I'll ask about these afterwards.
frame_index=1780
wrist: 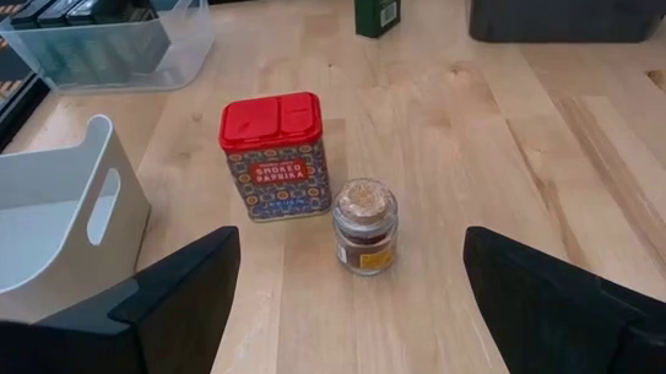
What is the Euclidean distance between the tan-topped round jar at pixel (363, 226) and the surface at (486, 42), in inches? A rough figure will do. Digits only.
12

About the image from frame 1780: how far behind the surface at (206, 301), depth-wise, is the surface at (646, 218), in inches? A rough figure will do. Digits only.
8

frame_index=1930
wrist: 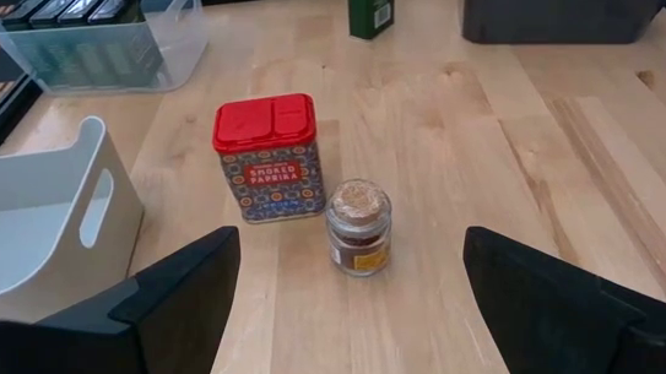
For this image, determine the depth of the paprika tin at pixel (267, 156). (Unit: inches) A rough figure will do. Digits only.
10

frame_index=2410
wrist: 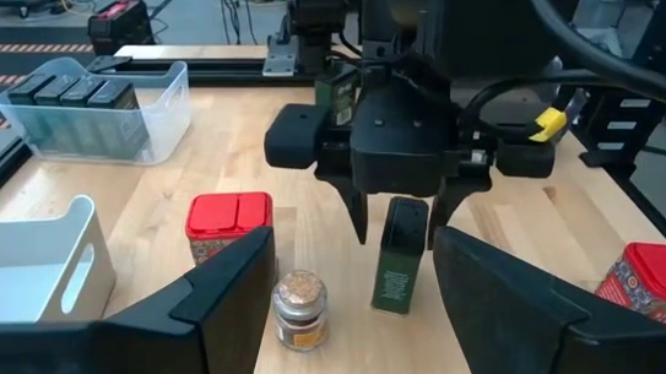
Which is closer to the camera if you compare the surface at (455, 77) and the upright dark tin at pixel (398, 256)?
surface at (455, 77)

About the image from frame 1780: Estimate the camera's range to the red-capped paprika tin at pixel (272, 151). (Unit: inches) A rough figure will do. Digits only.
10

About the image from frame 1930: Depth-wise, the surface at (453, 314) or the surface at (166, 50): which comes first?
surface at (453, 314)

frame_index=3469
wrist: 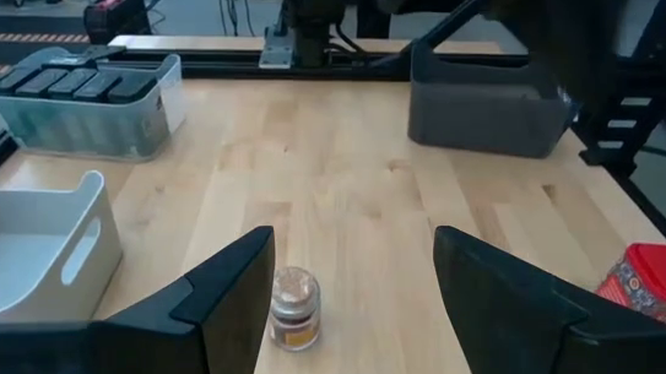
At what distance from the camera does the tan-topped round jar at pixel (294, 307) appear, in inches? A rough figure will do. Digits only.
11

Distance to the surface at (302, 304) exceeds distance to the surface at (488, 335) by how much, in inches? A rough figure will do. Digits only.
7

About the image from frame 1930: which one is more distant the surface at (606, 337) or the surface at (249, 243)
surface at (249, 243)

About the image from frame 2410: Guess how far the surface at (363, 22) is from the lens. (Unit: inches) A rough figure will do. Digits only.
9

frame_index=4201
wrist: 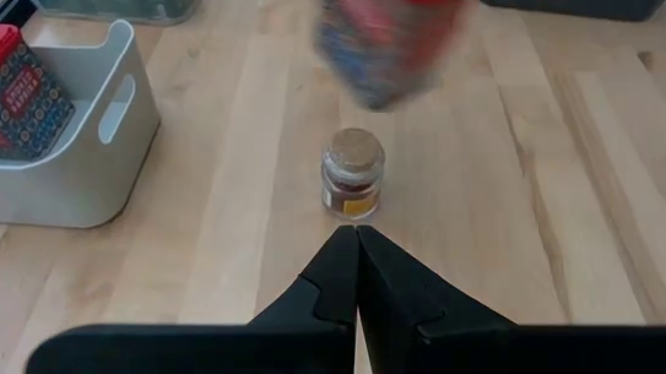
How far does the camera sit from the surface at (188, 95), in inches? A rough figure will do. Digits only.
14

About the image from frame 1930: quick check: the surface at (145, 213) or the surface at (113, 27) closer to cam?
surface at (145, 213)

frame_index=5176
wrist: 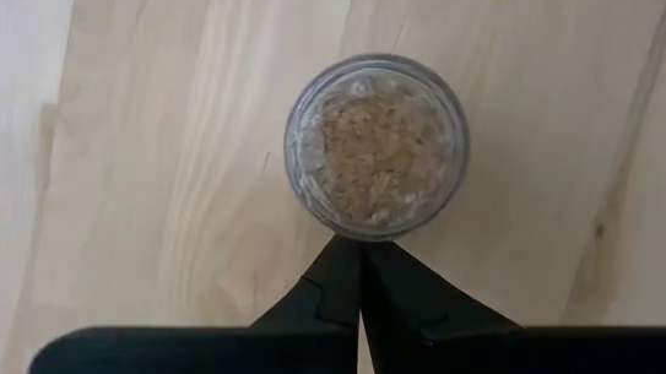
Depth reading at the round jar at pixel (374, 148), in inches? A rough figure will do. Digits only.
3

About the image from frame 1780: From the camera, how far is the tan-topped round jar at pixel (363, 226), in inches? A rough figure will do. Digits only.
9

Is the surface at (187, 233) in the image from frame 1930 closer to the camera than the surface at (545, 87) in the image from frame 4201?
Yes.

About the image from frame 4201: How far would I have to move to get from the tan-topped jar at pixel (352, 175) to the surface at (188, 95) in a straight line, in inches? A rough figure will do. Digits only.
8

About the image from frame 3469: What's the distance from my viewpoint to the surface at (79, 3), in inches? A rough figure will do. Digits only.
132

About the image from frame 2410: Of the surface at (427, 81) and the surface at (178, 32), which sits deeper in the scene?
surface at (178, 32)

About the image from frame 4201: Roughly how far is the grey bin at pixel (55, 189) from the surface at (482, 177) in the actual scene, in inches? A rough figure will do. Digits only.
11

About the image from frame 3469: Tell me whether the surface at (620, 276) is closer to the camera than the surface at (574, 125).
Yes.

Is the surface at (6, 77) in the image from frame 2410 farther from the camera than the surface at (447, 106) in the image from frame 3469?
Yes.

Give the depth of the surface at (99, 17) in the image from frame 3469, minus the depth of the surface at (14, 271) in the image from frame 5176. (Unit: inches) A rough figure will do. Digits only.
76

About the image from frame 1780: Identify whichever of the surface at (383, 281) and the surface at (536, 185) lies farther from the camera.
surface at (536, 185)

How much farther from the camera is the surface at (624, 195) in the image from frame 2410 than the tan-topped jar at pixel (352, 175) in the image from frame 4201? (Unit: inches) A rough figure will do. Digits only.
9

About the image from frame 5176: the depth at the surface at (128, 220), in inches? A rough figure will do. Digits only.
5

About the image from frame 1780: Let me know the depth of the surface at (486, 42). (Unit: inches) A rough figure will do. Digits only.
17

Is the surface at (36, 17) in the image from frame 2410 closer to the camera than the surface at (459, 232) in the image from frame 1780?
No.

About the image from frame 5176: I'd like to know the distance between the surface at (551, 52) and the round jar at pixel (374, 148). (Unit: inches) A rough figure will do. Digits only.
3

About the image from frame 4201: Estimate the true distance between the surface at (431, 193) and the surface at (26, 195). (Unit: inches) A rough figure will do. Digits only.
10

